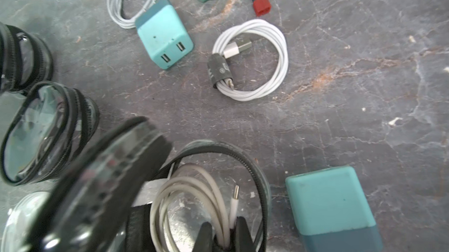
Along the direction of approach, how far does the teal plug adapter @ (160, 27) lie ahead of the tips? 117 millimeters
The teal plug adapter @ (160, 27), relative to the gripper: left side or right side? left
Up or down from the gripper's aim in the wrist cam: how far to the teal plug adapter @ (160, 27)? up: 104 millimeters
